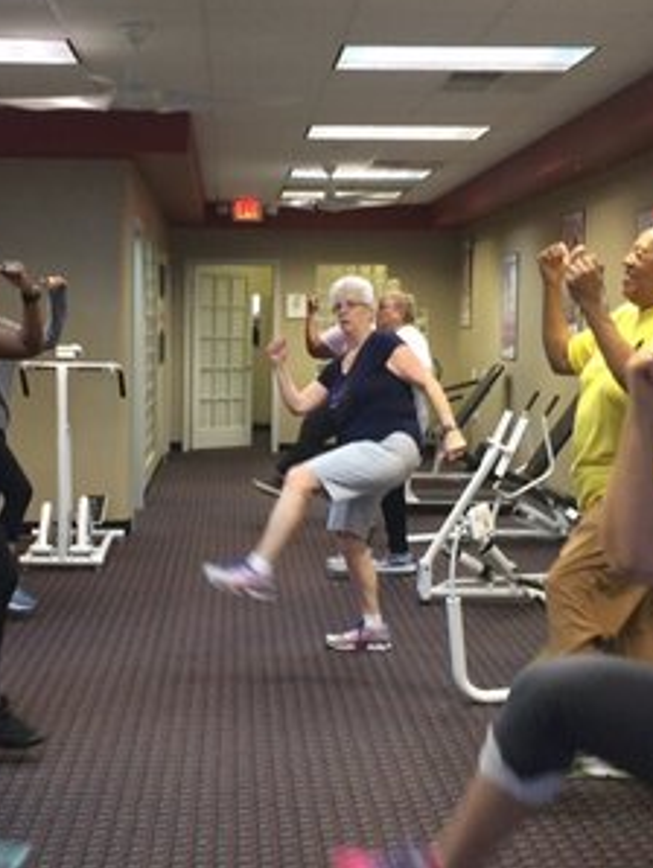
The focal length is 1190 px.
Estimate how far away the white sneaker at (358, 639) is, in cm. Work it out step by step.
Edges: (325, 638), (391, 638)
Actual size parallel to the image plane ≈ 25.7 cm
Size in the image = 391 - 325 = 66 px
Depth = focal length · actual size / size in the image = 1190 · 25.7 / 66 = 463.4 cm
